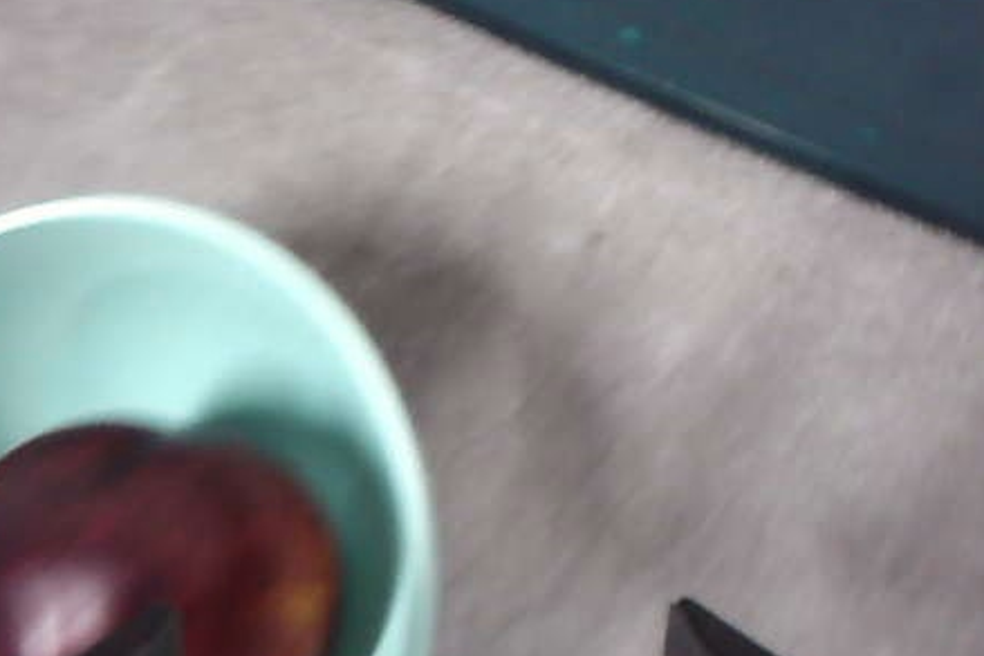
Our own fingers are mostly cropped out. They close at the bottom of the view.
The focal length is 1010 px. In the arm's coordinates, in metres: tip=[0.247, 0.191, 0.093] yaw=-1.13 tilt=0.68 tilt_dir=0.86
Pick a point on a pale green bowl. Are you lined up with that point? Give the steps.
Pale green bowl: at (79, 307)
Going straight down, the gripper lands at: (537, 640)
Gap right in the picture ≈ -0.074 m
Gap up in the picture ≈ 0.057 m
Picture right, in the arm's axes = (cos(yaw), sin(yaw)) = (cos(-1.13), sin(-1.13)) = (0.427, -0.904)
Picture up, in the arm's axes = (-sin(yaw), cos(yaw)) = (0.904, 0.427)
Move = gap right × picture right + gap up × picture up = -0.074 × (0.427, -0.904) + 0.057 × (0.904, 0.427) = (0.020, 0.091) m
Target = tip + move = (0.247, 0.191) + (0.020, 0.091) = (0.267, 0.282) m
Distance to move = √(0.020² + 0.091²) = 0.093 m
Lined up (within 0.02 m)? 0.093 ≥ 0.02, so no
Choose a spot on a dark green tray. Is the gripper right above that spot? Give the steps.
Dark green tray: at (897, 25)
Going straight down, the gripper lands at: (537, 640)
Gap right in the picture ≈ 0.069 m
Gap up in the picture ≈ 0.112 m
Picture right, in the arm's axes = (cos(yaw), sin(yaw)) = (cos(-1.13), sin(-1.13)) = (0.427, -0.904)
Picture up, in the arm's axes = (-sin(yaw), cos(yaw)) = (0.904, 0.427)
Move = gap right × picture right + gap up × picture up = 0.069 × (0.427, -0.904) + 0.112 × (0.904, 0.427) = (0.131, -0.015) m
Target = tip + move = (0.247, 0.191) + (0.131, -0.015) = (0.378, 0.176) m
Distance to move = √(0.131² + (-0.015)²) = 0.132 m
Lined up (within 0.02 m)? 0.132 ≥ 0.02, so no
